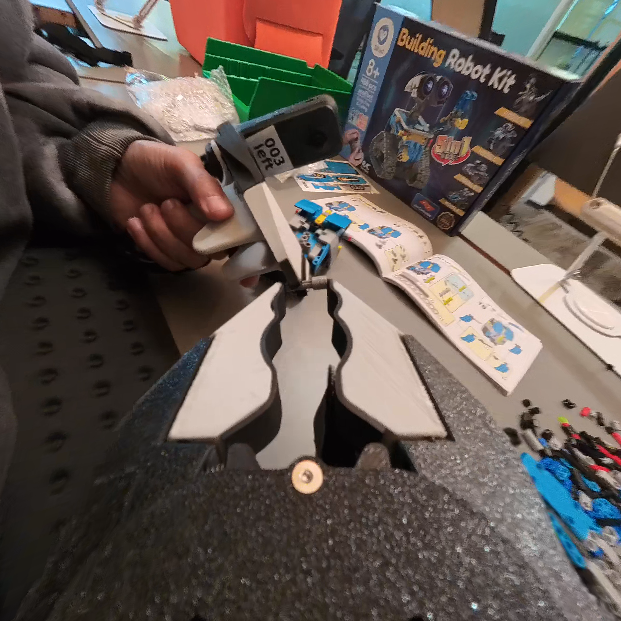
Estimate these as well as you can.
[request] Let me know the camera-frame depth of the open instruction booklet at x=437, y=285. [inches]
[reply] 13.5 inches
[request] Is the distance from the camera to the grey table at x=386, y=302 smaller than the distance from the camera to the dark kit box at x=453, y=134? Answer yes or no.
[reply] Yes
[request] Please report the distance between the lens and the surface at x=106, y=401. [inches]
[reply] 6.3 inches
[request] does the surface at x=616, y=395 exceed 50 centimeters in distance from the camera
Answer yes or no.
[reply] No
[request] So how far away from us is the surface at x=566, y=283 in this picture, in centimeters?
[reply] 45.5 centimeters
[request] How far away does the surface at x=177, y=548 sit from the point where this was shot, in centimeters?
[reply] 4.3 centimeters
